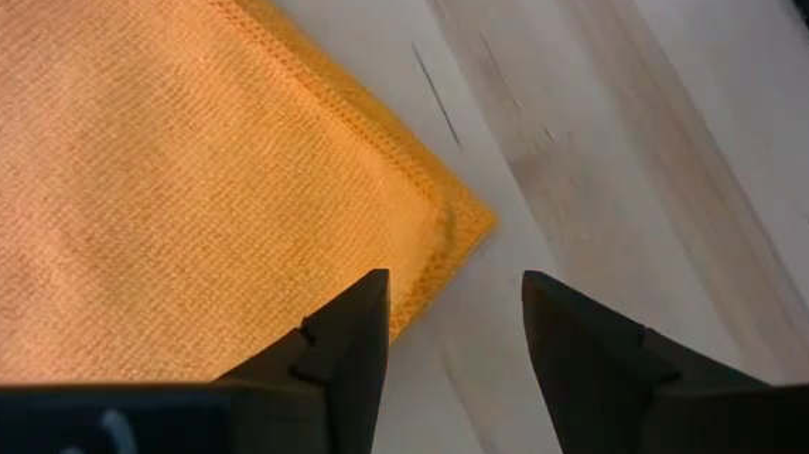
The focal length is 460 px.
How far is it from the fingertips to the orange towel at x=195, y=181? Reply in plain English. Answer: The separation between the fingertips and the orange towel at x=195, y=181 measures 7.6cm.
